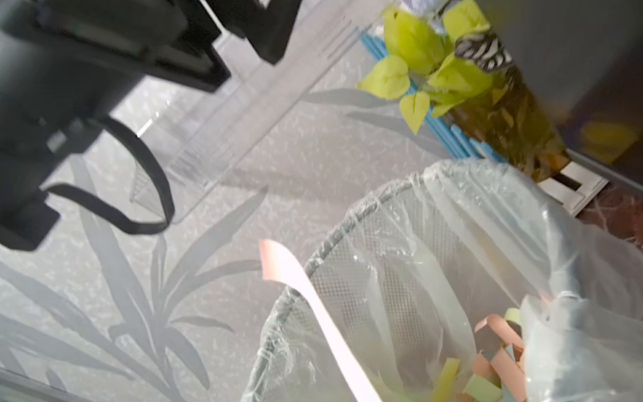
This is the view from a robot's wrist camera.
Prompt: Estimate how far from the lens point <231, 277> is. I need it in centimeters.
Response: 66.9 cm

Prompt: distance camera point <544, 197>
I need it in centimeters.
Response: 19.3 cm

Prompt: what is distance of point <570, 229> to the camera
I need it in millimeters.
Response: 176 mm

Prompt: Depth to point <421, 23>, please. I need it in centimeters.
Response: 44.3 cm

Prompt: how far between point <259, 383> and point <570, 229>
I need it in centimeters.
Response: 22.2 cm

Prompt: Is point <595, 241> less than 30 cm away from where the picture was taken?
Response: yep

